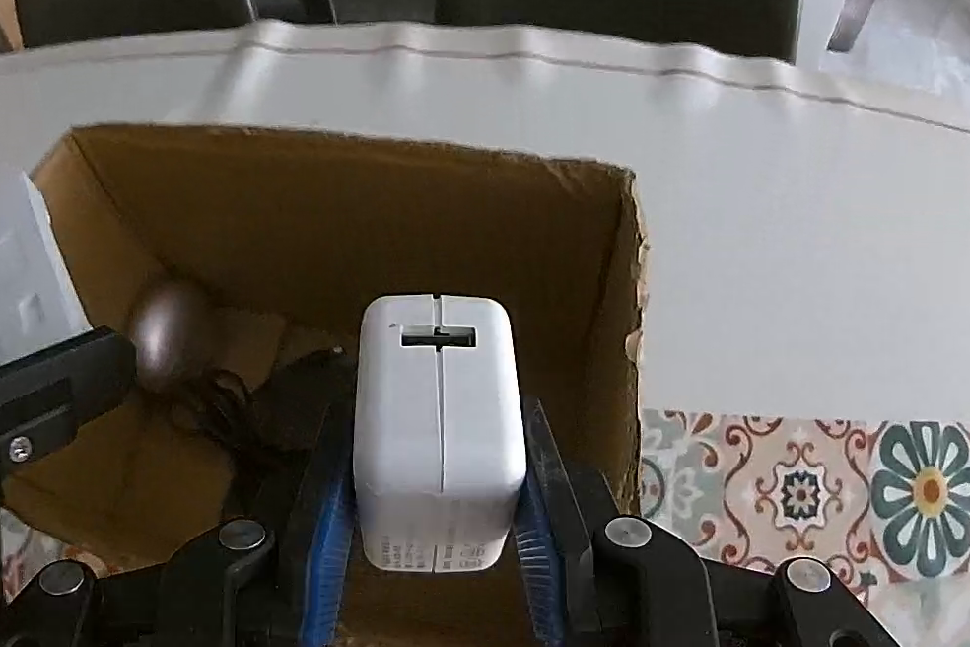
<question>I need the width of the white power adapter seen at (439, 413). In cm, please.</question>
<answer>2.7cm</answer>
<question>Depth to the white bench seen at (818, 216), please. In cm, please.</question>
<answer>33.8cm</answer>
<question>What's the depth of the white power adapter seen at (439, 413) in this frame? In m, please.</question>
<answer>0.097m</answer>
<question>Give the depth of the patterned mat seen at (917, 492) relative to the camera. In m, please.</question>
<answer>0.236m</answer>
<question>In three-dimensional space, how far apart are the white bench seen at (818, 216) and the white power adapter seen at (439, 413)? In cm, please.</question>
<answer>35.2cm</answer>
